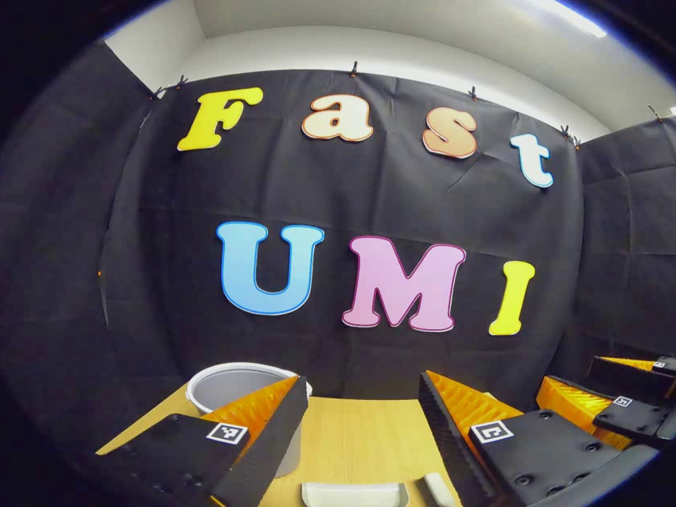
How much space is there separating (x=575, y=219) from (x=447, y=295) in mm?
556

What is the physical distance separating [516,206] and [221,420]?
0.84m

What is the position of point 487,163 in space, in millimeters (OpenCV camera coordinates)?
(432, -315, 631)

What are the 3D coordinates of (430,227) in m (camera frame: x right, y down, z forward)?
(0.236, -0.080, 0.634)

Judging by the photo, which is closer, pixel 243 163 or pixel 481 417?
pixel 481 417

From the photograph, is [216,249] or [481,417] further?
[216,249]

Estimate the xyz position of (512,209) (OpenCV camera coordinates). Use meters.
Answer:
(0.507, -0.160, 0.630)

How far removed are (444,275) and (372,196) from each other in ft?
0.98

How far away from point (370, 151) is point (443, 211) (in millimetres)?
265

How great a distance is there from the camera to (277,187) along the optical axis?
2.089 ft

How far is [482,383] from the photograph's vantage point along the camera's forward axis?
2.088 ft

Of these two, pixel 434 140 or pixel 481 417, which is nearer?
pixel 481 417

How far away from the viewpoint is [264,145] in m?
0.64

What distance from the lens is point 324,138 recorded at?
0.62m

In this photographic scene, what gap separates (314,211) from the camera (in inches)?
25.16

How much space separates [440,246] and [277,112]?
2.070ft

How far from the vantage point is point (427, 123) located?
62.6cm

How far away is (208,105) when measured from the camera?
25.19 inches

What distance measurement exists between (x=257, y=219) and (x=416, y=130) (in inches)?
20.18

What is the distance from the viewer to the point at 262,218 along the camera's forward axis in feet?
2.08

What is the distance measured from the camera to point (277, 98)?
0.64m
